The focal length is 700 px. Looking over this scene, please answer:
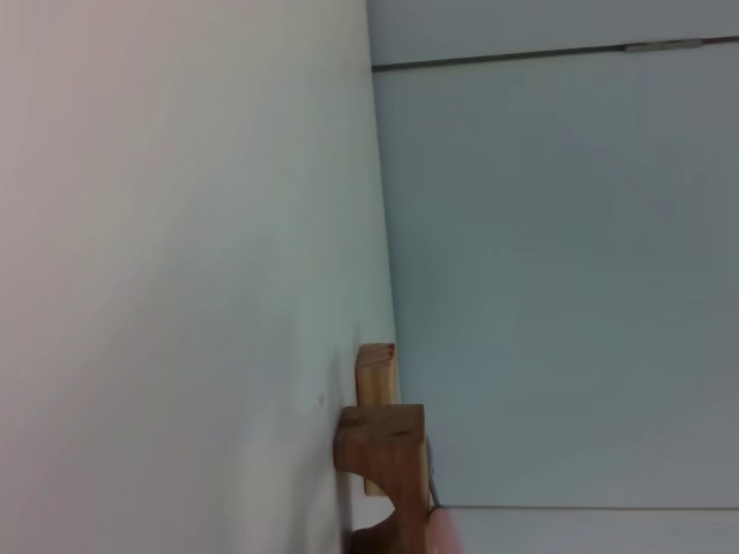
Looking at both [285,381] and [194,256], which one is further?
[285,381]

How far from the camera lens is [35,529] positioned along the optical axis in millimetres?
66

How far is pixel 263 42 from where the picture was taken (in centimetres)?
16.6

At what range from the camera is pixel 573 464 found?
601 mm

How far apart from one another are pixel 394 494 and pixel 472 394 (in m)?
0.36

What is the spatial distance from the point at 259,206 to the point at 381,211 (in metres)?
0.33

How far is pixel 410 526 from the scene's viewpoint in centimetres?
23.0

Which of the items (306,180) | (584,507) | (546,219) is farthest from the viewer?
(584,507)

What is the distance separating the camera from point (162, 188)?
10.0 centimetres

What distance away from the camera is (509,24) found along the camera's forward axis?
44.4 centimetres

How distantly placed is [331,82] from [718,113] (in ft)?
0.99

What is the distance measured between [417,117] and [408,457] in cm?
30.3

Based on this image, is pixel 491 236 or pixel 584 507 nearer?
pixel 491 236

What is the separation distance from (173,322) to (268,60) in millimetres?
91

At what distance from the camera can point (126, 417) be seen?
0.09 metres

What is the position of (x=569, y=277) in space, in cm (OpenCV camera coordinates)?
(15.3, -0.2, 52.0)

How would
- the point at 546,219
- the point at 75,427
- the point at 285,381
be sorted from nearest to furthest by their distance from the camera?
1. the point at 75,427
2. the point at 285,381
3. the point at 546,219

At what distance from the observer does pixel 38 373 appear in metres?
0.07

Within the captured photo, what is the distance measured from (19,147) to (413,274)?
1.548 feet

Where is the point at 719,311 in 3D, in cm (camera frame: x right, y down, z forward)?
(26.3, 2.3, 52.2)

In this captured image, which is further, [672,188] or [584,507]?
[584,507]

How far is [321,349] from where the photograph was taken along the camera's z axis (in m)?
0.22

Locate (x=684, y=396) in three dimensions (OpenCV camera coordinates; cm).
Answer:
(25.4, 9.2, 55.9)
